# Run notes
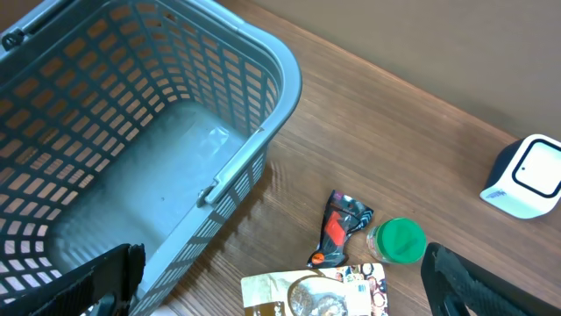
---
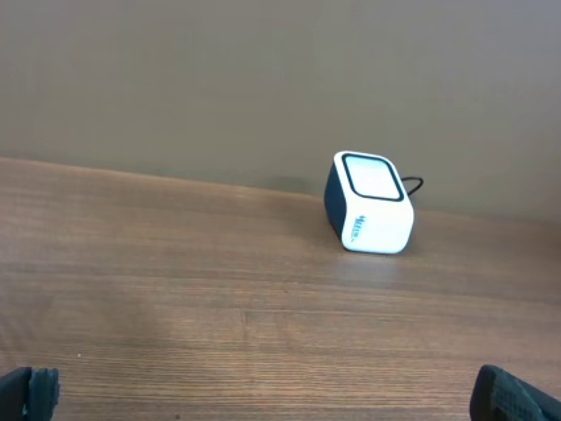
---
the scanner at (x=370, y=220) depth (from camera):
51.1 centimetres
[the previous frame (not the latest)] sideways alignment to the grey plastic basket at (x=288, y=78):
0.8 centimetres to the right
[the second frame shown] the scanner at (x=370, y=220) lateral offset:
13.2 centimetres to the right
